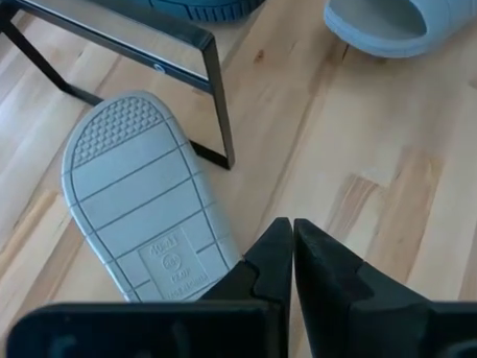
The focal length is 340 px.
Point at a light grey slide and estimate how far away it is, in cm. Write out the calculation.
Location: (148, 216)
Edges: (85, 234), (203, 172)
Size in the image = sqrt((203 - 85)**2 + (234 - 172)**2) = 133 px
Physical size ~ 9.7 cm
Distance from the camera = focal length * physical size / size in the image = 340 * 9.7 / 133 = 24.8 cm
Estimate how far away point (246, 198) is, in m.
0.319
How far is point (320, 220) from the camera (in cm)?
31.4
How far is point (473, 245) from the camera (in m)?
0.309
